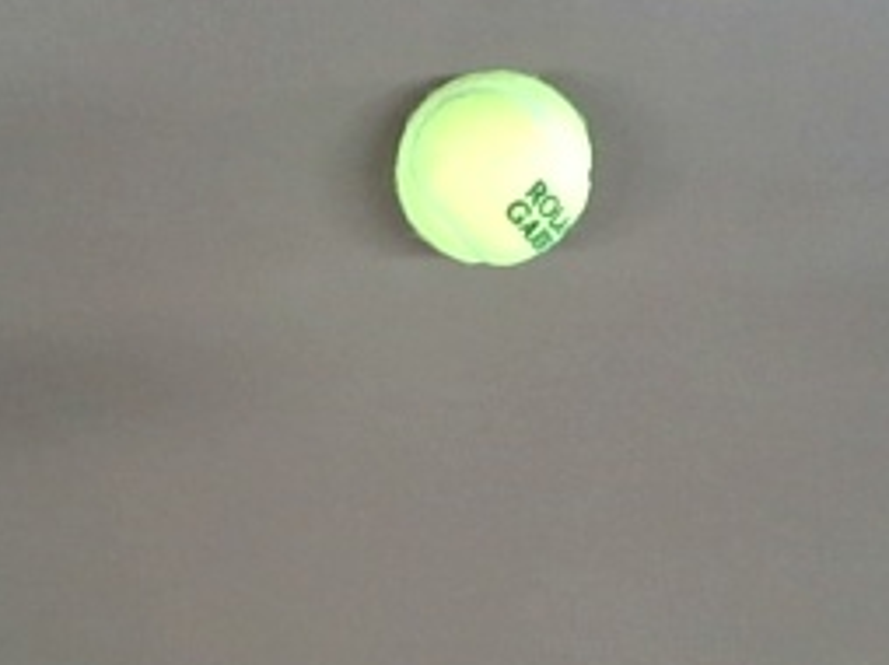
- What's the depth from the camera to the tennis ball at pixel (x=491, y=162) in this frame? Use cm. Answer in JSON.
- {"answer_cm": 46.2}
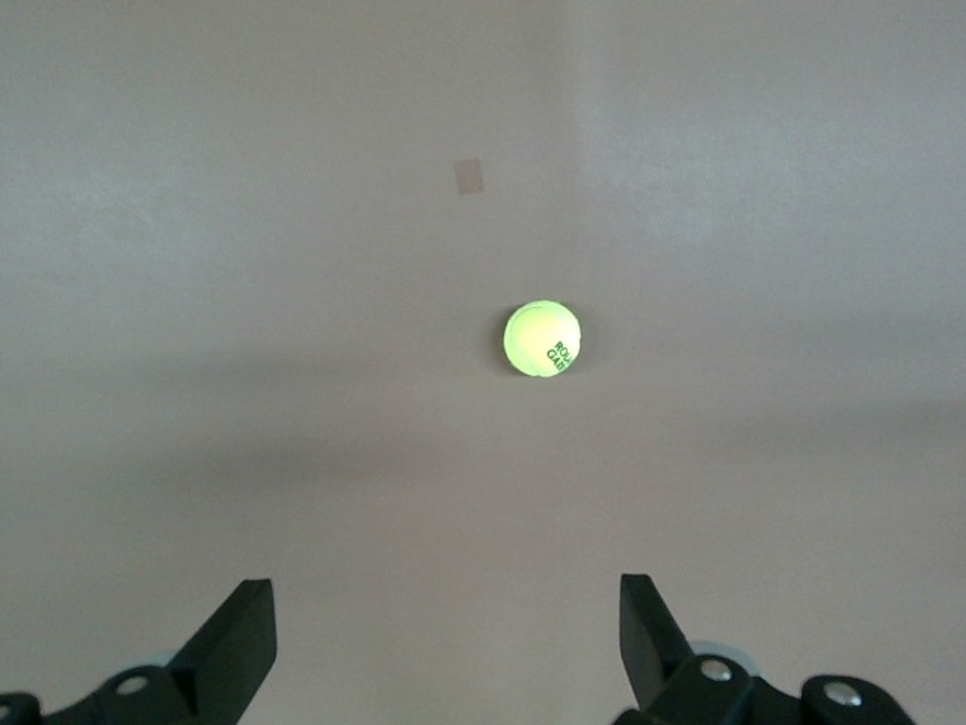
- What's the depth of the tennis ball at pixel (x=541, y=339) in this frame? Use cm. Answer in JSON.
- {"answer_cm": 51.1}
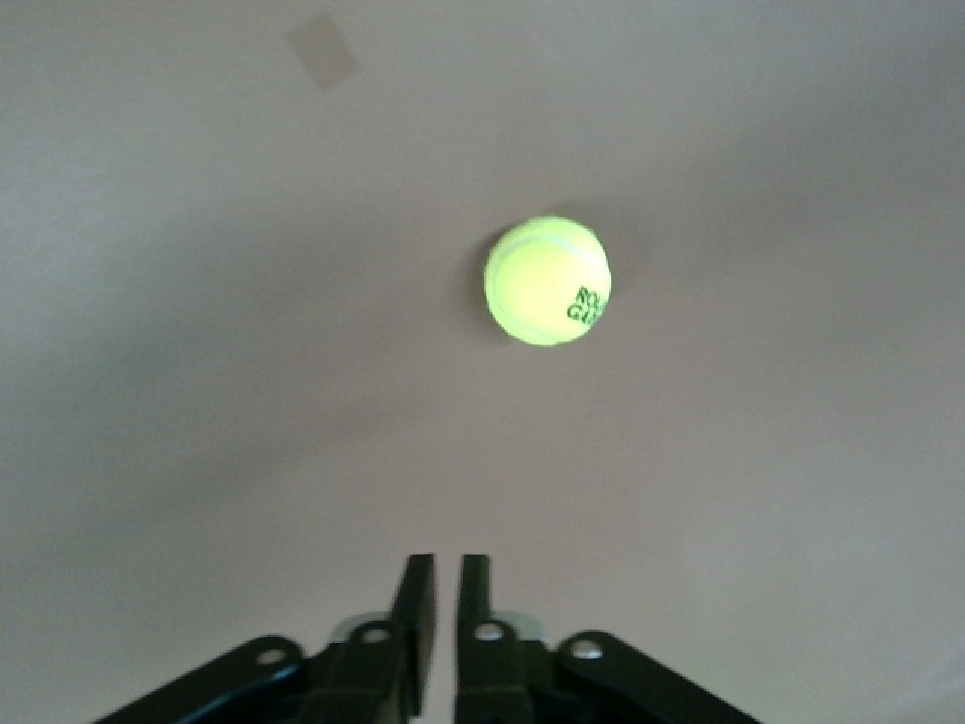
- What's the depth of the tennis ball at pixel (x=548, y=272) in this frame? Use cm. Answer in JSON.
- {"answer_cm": 30.0}
